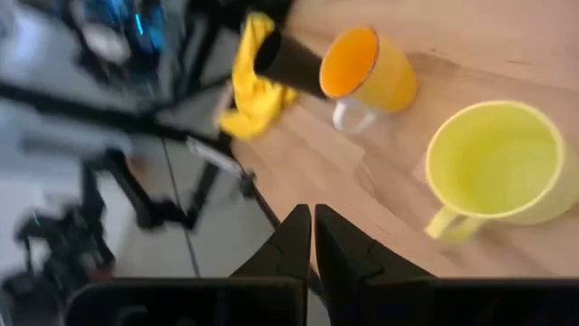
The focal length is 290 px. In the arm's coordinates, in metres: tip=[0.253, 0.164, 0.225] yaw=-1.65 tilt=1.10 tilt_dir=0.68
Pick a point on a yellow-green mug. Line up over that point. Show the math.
Yellow-green mug: pixel (503, 167)
Where the gripper would land: (532, 245)
Error right in the image ≈ -0.006 m
Error up in the image ≈ 0.071 m
Image right, in the arm's axes = (cos(yaw), sin(yaw)) = (cos(-1.65), sin(-1.65)) = (-0.079, -0.997)
Image up, in the arm's axes = (-sin(yaw), cos(yaw)) = (0.997, -0.079)
Move = error right × image right + error up × image up = -0.006 × (-0.079, -0.997) + 0.071 × (0.997, -0.079) = (0.071, 0.000) m
Goal = tip + move = (0.253, 0.164) + (0.071, 0.000) = (0.324, 0.164) m
Distance to move = √(0.071² + 0.000²) = 0.071 m
Lined up before moving (within 0.02 m)? 0.071 ≥ 0.02, so no
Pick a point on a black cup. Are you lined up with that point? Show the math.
Black cup: pixel (286, 62)
Where the gripper would land: (532, 245)
Error right in the image ≈ -0.194 m
Error up in the image ≈ 0.256 m
Image right, in the arm's axes = (cos(yaw), sin(yaw)) = (cos(-1.65), sin(-1.65)) = (-0.079, -0.997)
Image up, in the arm's axes = (-sin(yaw), cos(yaw)) = (0.997, -0.079)
Move = error right × image right + error up × image up = -0.194 × (-0.079, -0.997) + 0.256 × (0.997, -0.079) = (0.271, 0.173) m
Goal = tip + move = (0.253, 0.164) + (0.271, 0.173) = (0.524, 0.337) m
Distance to move = √(0.271² + 0.173²) = 0.322 m
Lined up (within 0.02 m)? 0.322 ≥ 0.02, so no
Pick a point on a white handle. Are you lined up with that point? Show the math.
White handle: pixel (345, 104)
Where the gripper would land: (532, 245)
Error right in the image ≈ -0.117 m
Error up in the image ≈ 0.161 m
Image right, in the arm's axes = (cos(yaw), sin(yaw)) = (cos(-1.65), sin(-1.65)) = (-0.079, -0.997)
Image up, in the arm's axes = (-sin(yaw), cos(yaw)) = (0.997, -0.079)
Move = error right × image right + error up × image up = -0.117 × (-0.079, -0.997) + 0.161 × (0.997, -0.079) = (0.170, 0.104) m
Goal = tip + move = (0.253, 0.164) + (0.170, 0.104) = (0.423, 0.268) m
Distance to move = √(0.170² + 0.104²) = 0.199 m
Lined up (within 0.02 m)? 0.199 ≥ 0.02, so no
